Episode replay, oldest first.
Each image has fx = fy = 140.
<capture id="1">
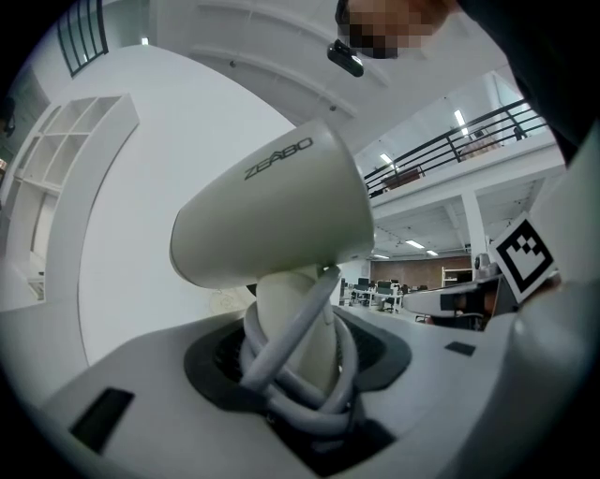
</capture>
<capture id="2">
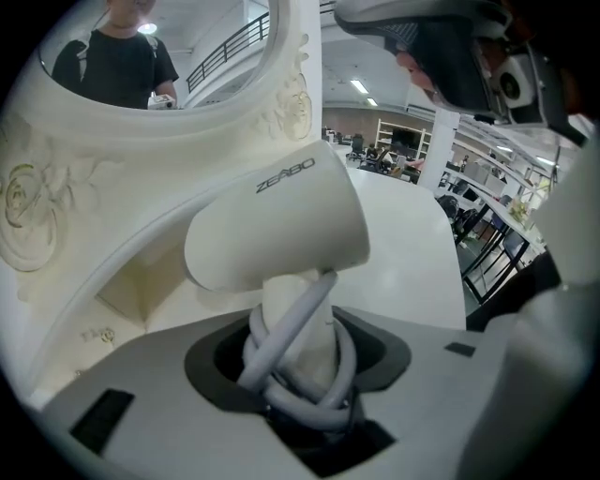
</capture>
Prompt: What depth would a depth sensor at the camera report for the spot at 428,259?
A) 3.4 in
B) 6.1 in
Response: B) 6.1 in

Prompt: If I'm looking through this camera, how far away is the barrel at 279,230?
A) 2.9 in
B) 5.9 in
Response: A) 2.9 in

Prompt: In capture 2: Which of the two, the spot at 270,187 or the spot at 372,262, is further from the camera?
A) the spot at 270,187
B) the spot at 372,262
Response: B) the spot at 372,262

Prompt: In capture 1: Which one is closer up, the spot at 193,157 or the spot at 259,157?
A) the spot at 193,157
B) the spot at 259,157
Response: B) the spot at 259,157

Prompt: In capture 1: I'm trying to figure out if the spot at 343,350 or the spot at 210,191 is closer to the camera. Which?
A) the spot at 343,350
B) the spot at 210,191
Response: A) the spot at 343,350

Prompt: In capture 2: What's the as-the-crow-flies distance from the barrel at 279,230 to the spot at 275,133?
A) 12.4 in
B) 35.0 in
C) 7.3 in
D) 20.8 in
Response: A) 12.4 in

